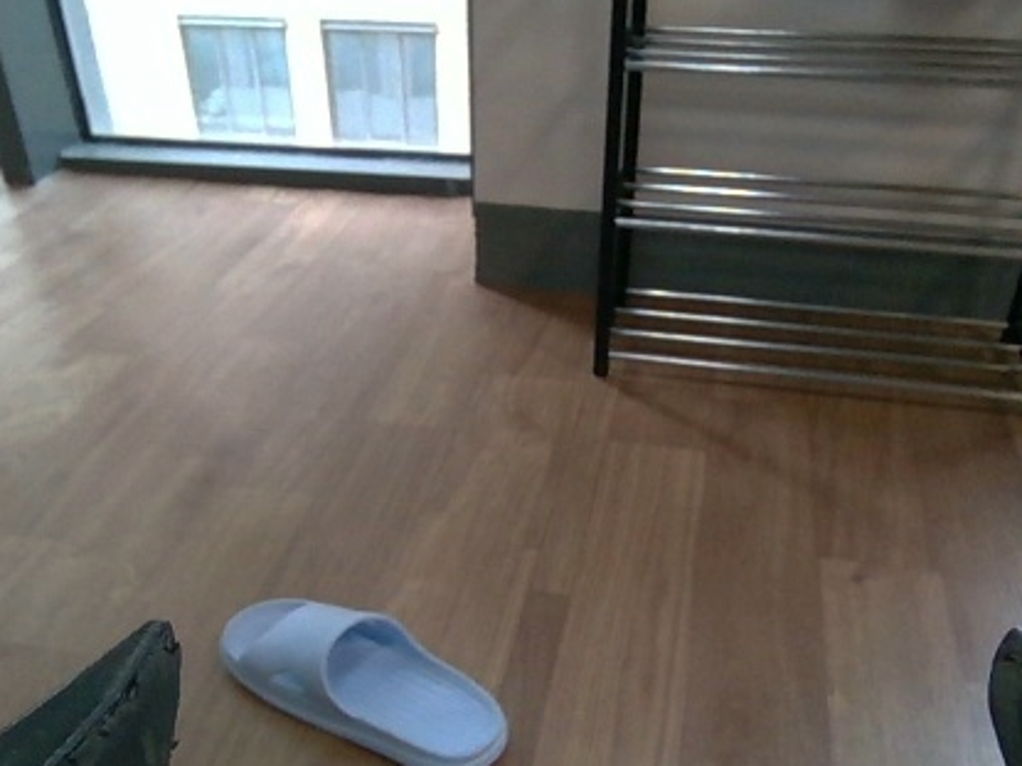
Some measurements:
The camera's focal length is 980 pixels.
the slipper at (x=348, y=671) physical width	9 cm
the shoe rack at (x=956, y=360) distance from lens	120 cm
